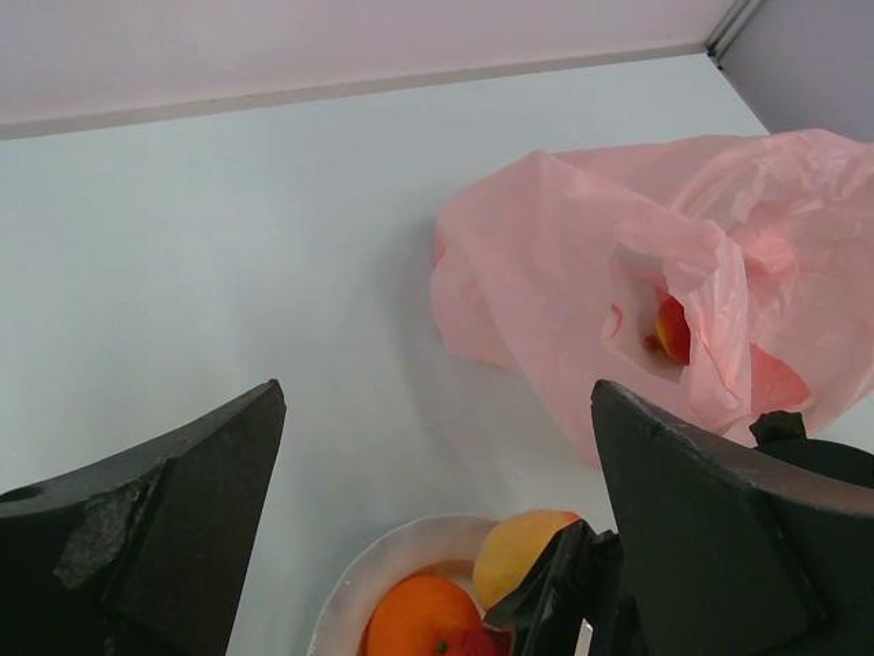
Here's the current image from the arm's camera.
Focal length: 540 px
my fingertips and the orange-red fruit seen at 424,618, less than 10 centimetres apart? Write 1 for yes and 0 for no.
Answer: 0
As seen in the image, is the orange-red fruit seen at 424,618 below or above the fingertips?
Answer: below
